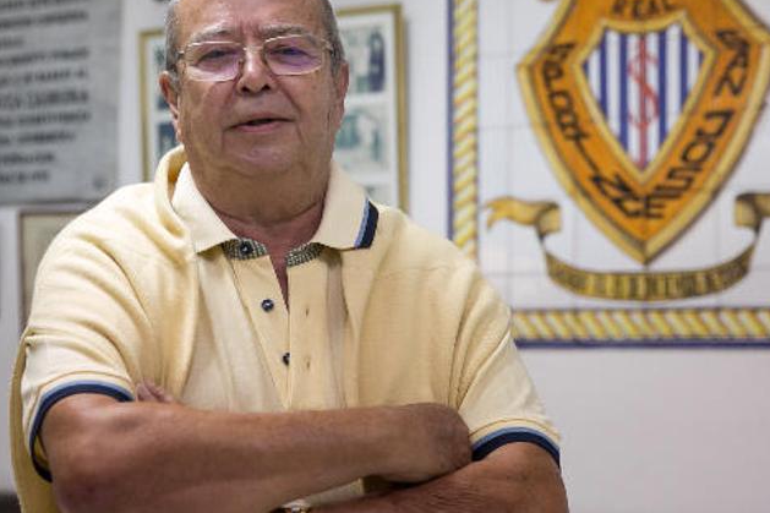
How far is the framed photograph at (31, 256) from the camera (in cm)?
266.9
